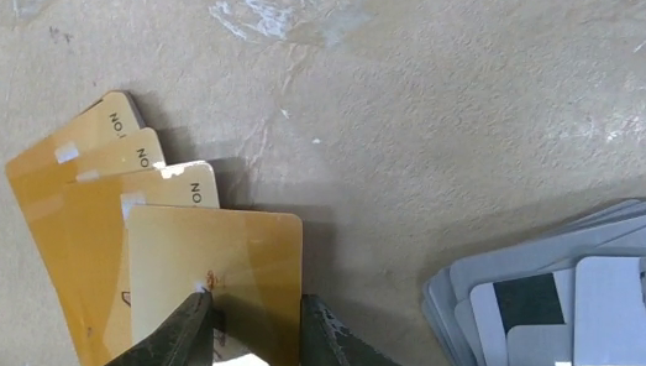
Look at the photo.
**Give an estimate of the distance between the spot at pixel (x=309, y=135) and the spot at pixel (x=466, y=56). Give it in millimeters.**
45 millimeters

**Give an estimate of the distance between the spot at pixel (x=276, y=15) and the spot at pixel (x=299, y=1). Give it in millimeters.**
7 millimeters

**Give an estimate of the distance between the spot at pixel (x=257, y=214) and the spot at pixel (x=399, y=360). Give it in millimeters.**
58 millimeters

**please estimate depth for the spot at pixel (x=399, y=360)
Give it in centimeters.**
15.0 centimeters

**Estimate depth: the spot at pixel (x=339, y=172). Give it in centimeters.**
15.0 centimeters

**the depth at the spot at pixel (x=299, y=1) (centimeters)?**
15.0 centimeters

